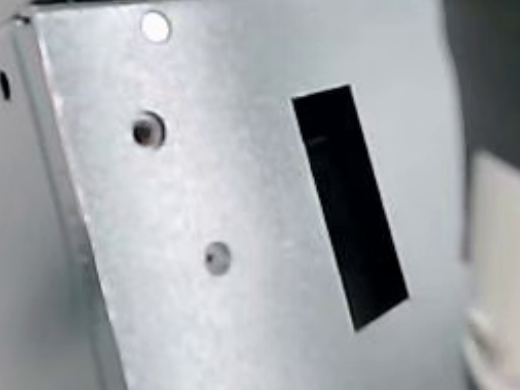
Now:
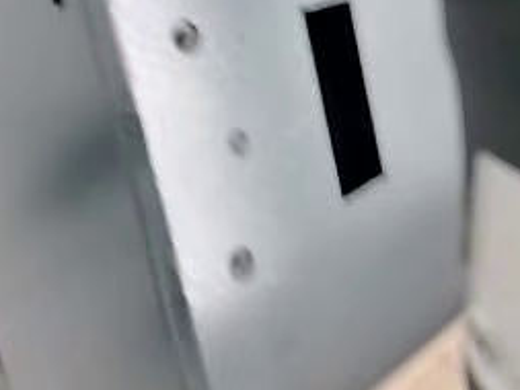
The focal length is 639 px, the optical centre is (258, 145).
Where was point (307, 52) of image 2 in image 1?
[299, 147]
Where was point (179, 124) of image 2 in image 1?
[141, 237]
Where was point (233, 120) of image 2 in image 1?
[210, 231]
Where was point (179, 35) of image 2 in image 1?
[140, 128]
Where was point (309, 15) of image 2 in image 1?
[299, 102]
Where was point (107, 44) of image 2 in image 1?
[53, 142]
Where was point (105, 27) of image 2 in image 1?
[50, 123]
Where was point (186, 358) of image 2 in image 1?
out of view
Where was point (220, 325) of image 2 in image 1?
out of view
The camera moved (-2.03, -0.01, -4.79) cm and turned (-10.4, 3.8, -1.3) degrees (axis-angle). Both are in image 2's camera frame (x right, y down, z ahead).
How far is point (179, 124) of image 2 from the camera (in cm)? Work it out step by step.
In image 1: (141, 237)
Lens distortion: small
Corrected for the turn = (141, 237) rotated by (10.4, -3.8, 1.3) degrees = (97, 118)
Parallax in x = 97 - 179 = -82 px
Pixels from centre = 97 - 258 = -161 px
Depth = (focal length · move right - pixels from centre · move ahead) / parallax = (639 · (-2.03) - (-161) · (-4.79)) / (-82) = (-1297.17 - 771.19) / (-82) = -2068.36 / (-82) = 25.2 cm
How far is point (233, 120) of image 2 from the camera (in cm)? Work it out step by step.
In image 1: (210, 231)
Lens distortion: small
Corrected for the turn = (210, 231) rotated by (10.4, -3.8, 1.3) degrees = (167, 113)
Parallax in x = 167 - 233 = -66 px
Pixels from centre = 167 - 258 = -91 px
Depth = (focal length · move right - pixels from centre · move ahead) / parallax = (639 · (-2.03) - (-91) · (-4.79)) / (-66) = (-1297.17 - 435.89) / (-66) = -1733.06 / (-66) = 26.3 cm
